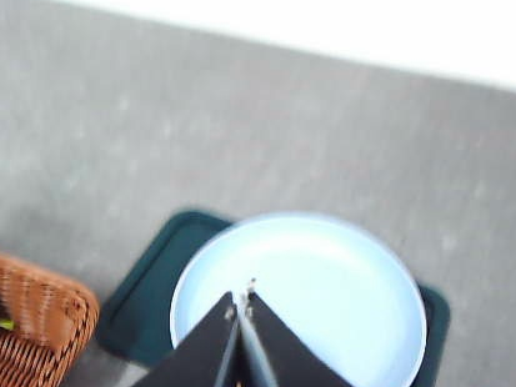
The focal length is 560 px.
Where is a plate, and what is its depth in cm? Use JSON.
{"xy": [327, 277], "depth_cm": 48.4}
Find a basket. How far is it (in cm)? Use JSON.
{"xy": [9, 373], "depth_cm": 44.2}
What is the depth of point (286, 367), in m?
0.093
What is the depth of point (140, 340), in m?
0.461
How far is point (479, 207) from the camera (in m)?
0.552
